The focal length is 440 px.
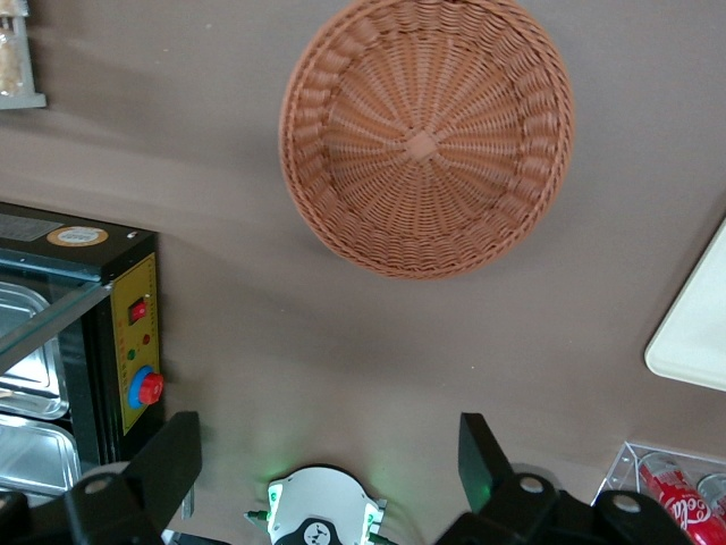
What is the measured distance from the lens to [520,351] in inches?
23.46

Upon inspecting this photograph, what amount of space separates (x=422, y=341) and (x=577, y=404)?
0.24m

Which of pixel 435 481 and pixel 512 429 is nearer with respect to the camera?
pixel 512 429

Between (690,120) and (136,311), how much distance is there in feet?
2.19

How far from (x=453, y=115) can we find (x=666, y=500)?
58.3 cm

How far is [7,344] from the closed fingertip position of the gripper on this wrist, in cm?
33.4

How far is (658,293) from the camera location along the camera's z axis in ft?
1.78

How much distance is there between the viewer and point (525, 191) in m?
0.47

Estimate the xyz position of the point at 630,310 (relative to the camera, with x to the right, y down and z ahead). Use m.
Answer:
(0.336, 0.041, 0.556)

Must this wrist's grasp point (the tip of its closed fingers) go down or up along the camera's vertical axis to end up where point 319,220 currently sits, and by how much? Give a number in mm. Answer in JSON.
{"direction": "up", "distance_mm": 115}

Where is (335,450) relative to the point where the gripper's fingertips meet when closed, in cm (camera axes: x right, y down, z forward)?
(-3.7, 22.2, 53.9)

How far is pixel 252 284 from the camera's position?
1.939ft

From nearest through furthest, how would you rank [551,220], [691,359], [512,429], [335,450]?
[551,220] < [691,359] < [512,429] < [335,450]

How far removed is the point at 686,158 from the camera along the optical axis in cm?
47.5

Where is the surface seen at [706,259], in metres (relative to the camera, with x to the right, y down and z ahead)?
(0.398, -0.022, 0.512)

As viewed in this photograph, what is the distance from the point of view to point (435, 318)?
1.924 feet

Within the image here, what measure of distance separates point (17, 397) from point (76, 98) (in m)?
0.39

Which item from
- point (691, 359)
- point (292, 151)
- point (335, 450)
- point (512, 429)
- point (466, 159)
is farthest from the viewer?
point (335, 450)

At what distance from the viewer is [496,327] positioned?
1.915 ft

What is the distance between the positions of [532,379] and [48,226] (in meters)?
0.65

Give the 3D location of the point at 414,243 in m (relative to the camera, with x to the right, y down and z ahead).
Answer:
(0.058, -0.041, 0.524)

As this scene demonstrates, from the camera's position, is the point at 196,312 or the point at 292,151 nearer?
the point at 292,151

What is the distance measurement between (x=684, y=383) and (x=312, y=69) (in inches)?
24.35

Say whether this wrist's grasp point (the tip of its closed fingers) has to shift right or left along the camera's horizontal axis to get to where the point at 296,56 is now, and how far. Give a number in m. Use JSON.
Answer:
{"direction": "left", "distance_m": 0.062}

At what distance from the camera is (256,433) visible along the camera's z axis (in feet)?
2.31

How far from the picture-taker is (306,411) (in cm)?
67.5

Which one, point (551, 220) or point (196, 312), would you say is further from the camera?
point (196, 312)
